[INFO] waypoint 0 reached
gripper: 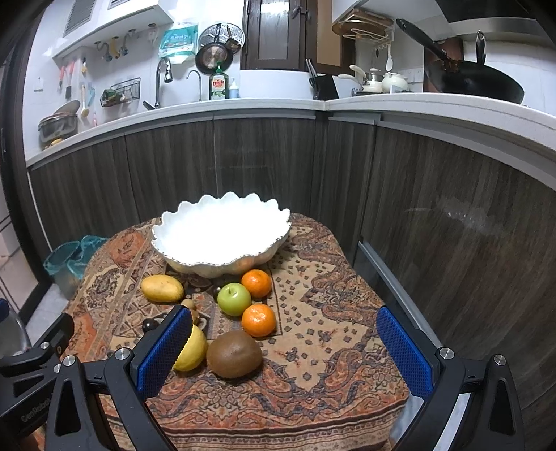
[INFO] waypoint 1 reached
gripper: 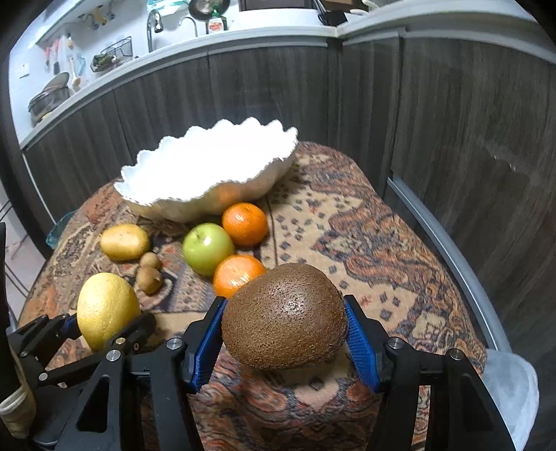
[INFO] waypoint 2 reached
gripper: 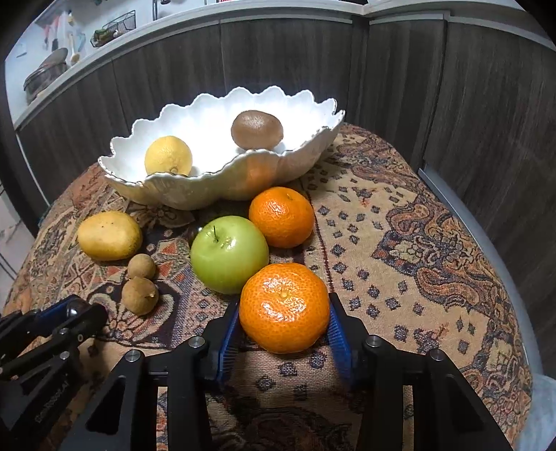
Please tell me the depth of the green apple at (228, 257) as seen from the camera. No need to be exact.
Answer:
I'd estimate 5 inches.
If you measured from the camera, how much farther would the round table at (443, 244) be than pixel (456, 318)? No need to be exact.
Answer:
2 inches, approximately.
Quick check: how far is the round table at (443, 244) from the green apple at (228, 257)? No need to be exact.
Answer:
Around 7 inches, point to point.
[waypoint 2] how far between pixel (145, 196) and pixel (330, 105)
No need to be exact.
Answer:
Somewhere around 9 inches.
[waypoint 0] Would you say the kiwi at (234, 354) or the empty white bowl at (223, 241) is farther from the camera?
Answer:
the empty white bowl
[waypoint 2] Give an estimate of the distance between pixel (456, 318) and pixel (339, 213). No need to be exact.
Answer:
Roughly 5 inches in a straight line.
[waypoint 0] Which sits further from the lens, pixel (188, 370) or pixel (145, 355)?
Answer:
Pixel (188, 370), it's more distant.
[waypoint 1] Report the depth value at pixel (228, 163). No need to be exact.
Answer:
Roughly 15 inches from the viewpoint.
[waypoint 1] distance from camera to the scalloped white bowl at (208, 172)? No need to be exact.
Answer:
It's about 15 inches away.
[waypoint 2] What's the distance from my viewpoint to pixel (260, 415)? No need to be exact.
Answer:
3 inches.
